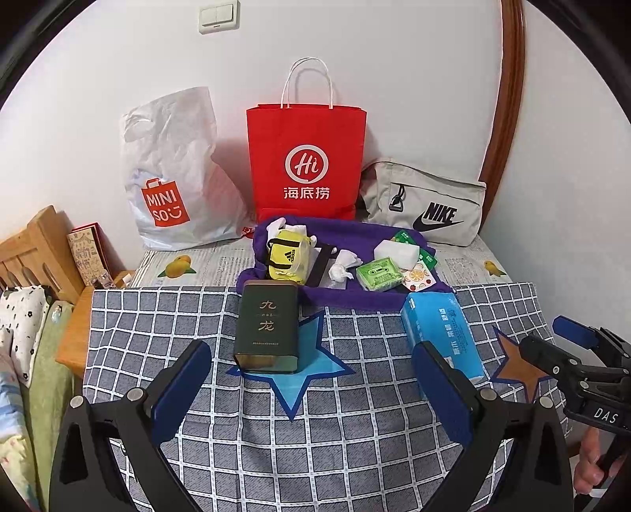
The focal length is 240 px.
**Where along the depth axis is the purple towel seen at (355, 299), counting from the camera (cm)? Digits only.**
37.8

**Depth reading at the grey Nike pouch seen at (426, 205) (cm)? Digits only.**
49.2

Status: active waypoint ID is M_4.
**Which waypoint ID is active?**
M_4

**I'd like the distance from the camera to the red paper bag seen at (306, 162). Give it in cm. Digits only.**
44.2

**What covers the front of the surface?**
A grey and white checked cloth

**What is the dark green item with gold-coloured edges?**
A thick book

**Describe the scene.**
Several bags stand against a white wall, behind a purple container holding small packets and crumpled white items. In front, a dark green book and a blue pack lie on a checked cloth with star patterns. Black gripper arms with blue pads reach in from the bottom and right, and part of a bed shows on the left.

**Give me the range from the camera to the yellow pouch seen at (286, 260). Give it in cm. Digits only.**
41.7

